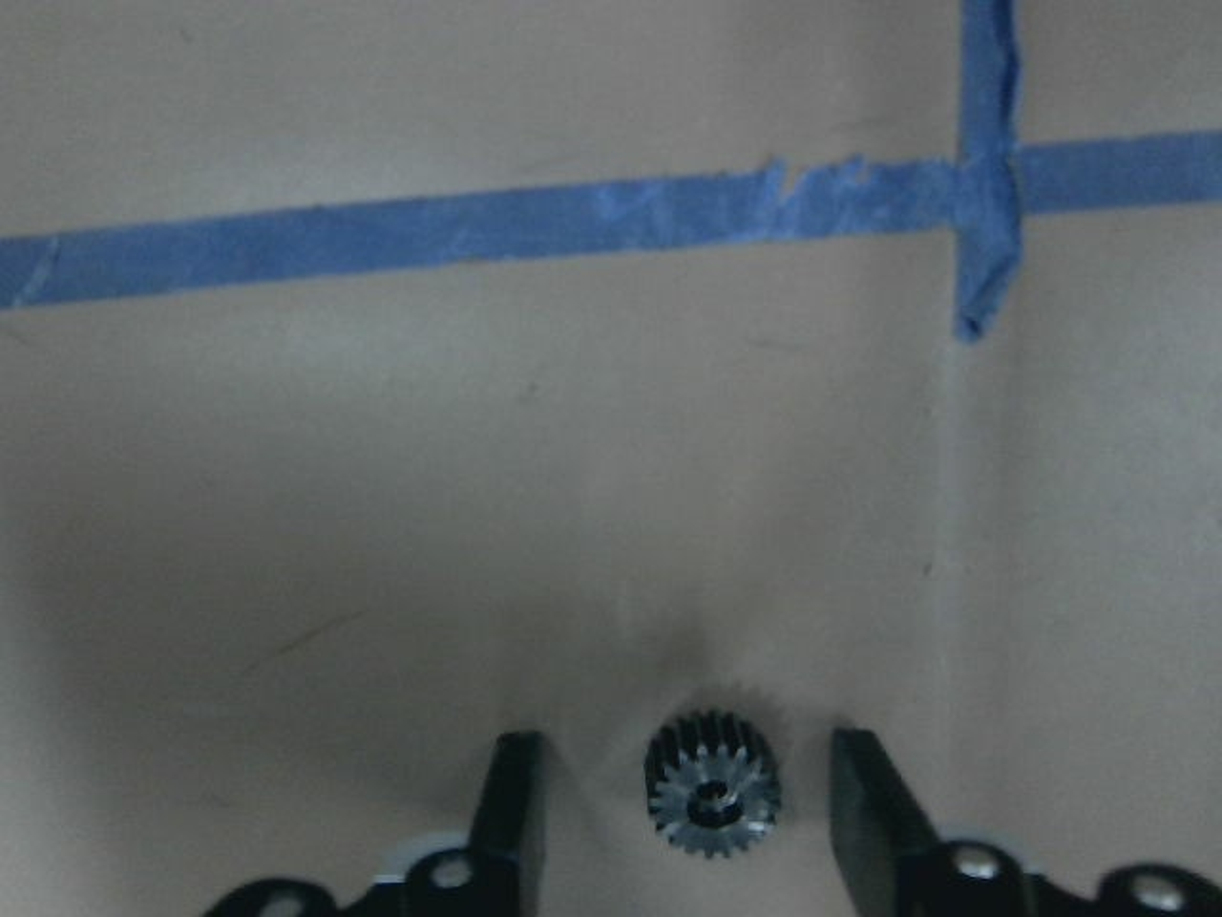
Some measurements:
[request] Is the gear small enough across to fit a 4.2 centimeters opening?
[reply] yes
